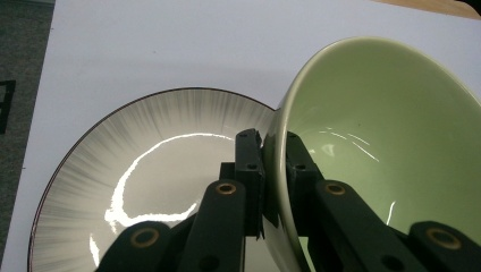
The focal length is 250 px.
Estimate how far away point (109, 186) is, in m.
0.15
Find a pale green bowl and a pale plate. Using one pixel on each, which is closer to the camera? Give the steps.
Pale green bowl: pixel (381, 112), depth ≈ 12.6 cm
Pale plate: pixel (135, 172), depth ≈ 16.5 cm
Compare the depths: 12.6 < 16.5
Closer to the camera: pale green bowl
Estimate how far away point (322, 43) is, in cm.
30.5
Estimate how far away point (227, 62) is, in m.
0.24
